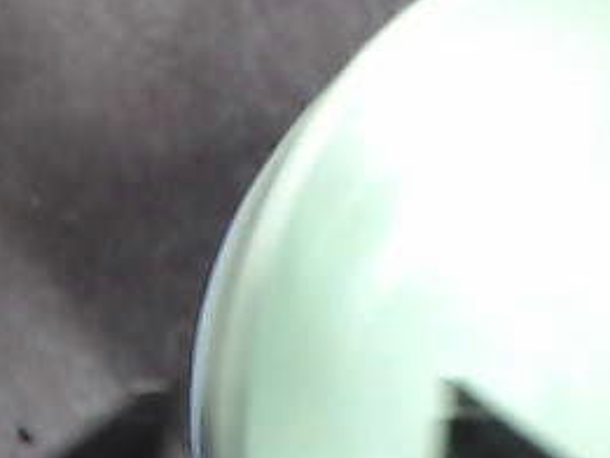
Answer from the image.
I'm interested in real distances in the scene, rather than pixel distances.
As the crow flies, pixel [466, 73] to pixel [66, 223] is four inches.
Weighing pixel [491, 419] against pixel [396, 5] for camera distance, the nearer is pixel [491, 419].
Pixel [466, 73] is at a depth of seven inches.
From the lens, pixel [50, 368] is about nine inches away.
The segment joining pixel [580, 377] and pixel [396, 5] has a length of four inches.
